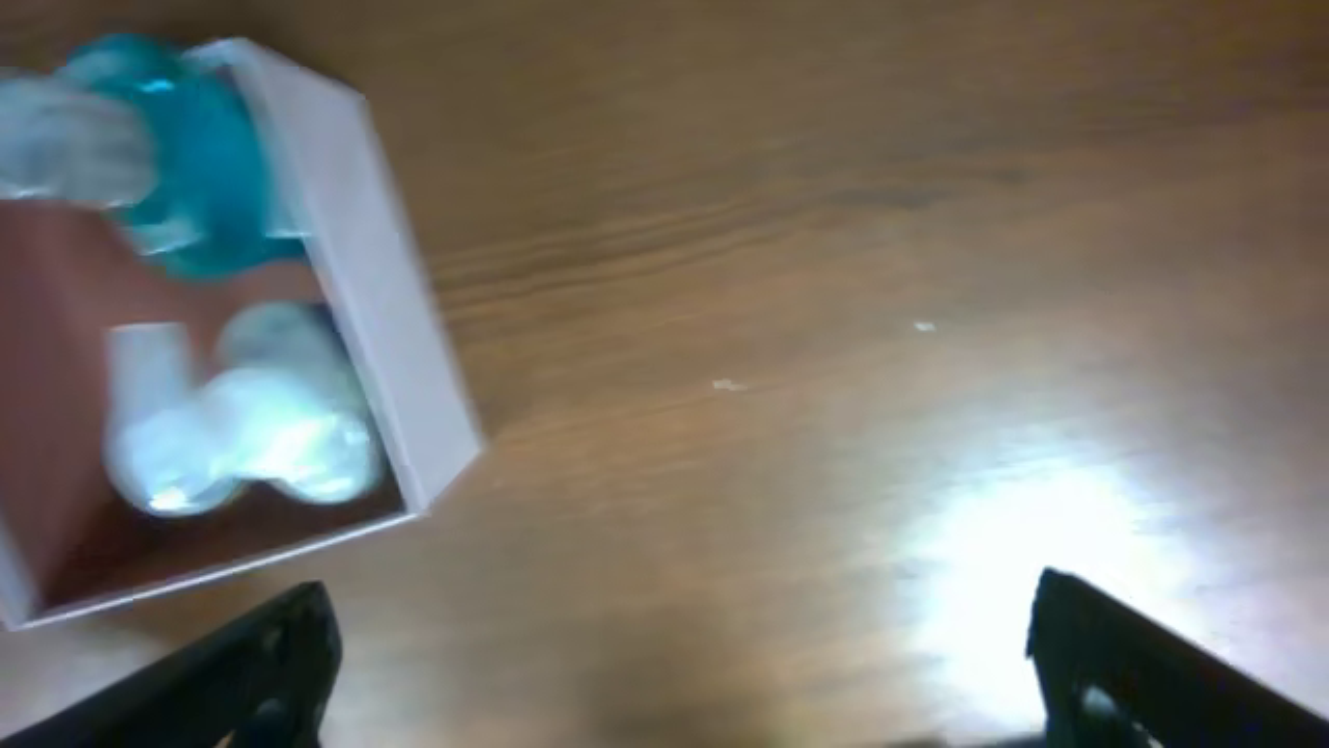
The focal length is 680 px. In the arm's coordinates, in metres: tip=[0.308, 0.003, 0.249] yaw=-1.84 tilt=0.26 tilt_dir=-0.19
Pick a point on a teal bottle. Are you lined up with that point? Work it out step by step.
Teal bottle: at (198, 154)
Where the gripper would land: (672, 353)
Error right in the picture ≈ -0.154 m
Error up in the picture ≈ 0.082 m
Picture right, in the arm's axes = (cos(yaw), sin(yaw)) = (cos(-1.84), sin(-1.84)) = (-0.266, -0.964)
Picture up, in the arm's axes = (-sin(yaw), cos(yaw)) = (0.964, -0.266)
Move = error right × picture right + error up × picture up = -0.154 × (-0.266, -0.964) + 0.082 × (0.964, -0.266) = (0.120, 0.127) m
Target = tip + move = (0.308, 0.003) + (0.120, 0.127) = (0.428, 0.130) m
Length of the move = √(0.120² + 0.127²) = 0.175 m
Lined up (within 0.02 m)? 0.175 ≥ 0.02, so no
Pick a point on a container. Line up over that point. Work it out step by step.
Container: at (395, 356)
Where the gripper would land: (672, 353)
Error right in the picture ≈ -0.120 m
Error up in the picture ≈ 0.006 m
Picture right, in the arm's axes = (cos(yaw), sin(yaw)) = (cos(-1.84), sin(-1.84)) = (-0.266, -0.964)
Picture up, in the arm's axes = (-sin(yaw), cos(yaw)) = (0.964, -0.266)
Move = error right × picture right + error up × picture up = -0.120 × (-0.266, -0.964) + 0.006 × (0.964, -0.266) = (0.038, 0.114) m
Target = tip + move = (0.308, 0.003) + (0.038, 0.114) = (0.346, 0.117) m
Length of the move = √(0.038² + 0.114²) = 0.120 m
Lined up before moving (within 0.02 m)? 0.120 ≥ 0.02, so no
